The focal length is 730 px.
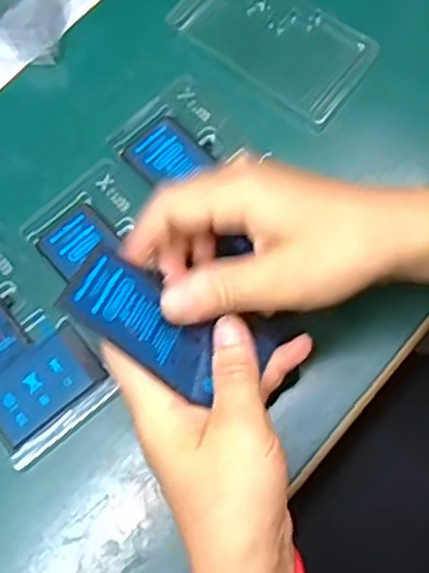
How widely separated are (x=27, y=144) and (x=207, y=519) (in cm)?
26.2

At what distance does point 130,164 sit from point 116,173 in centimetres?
1.1

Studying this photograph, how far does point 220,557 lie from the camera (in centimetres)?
32.2

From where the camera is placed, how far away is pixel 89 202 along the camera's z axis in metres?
0.436

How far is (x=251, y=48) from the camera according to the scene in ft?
1.534

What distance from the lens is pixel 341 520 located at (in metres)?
0.522

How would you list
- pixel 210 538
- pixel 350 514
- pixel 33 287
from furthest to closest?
pixel 350 514 → pixel 33 287 → pixel 210 538

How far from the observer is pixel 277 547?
331mm

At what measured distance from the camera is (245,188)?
1.074 feet

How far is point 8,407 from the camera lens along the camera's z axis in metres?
0.407

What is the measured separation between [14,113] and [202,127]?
129 mm

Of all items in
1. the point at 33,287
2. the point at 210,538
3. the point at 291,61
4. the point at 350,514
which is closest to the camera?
the point at 210,538

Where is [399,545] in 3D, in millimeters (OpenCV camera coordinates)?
(123, 171, 513)

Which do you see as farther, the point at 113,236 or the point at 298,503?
the point at 298,503

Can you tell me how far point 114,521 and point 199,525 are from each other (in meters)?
0.088

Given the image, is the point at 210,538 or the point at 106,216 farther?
the point at 106,216

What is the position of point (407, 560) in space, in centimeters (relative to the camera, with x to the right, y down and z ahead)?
(12.8, 18.0, 50.9)

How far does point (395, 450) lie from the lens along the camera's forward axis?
0.530m

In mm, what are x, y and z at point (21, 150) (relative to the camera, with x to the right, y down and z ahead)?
(-123, -87, 462)

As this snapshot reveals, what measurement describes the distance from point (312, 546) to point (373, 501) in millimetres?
51

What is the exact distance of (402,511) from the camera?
1.701 ft

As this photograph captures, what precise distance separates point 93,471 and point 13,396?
0.059m

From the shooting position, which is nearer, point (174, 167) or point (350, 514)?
point (174, 167)
